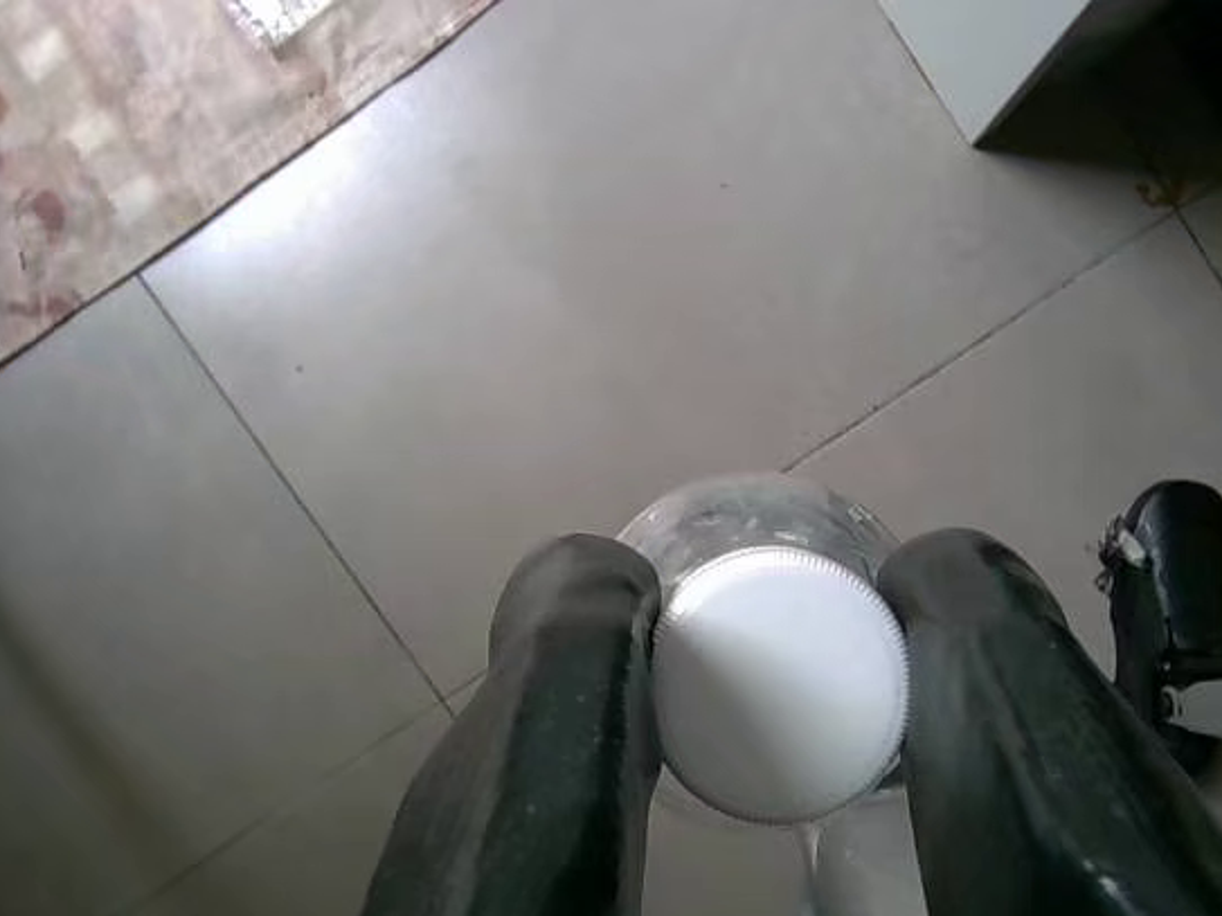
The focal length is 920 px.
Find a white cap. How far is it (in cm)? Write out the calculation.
Pixel: (779, 658)
Edge pixels: (779, 548), (779, 822)
Size in pixels = 822 - 548 = 274 px
Real size ≈ 2.8 cm
Depth = focal length * real size / size in pixels = 920 * 2.8 / 274 = 9.4 cm
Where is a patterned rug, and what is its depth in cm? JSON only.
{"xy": [133, 113], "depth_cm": 60.2}
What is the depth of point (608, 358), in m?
0.611
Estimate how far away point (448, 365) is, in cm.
61.4
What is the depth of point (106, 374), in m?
0.621
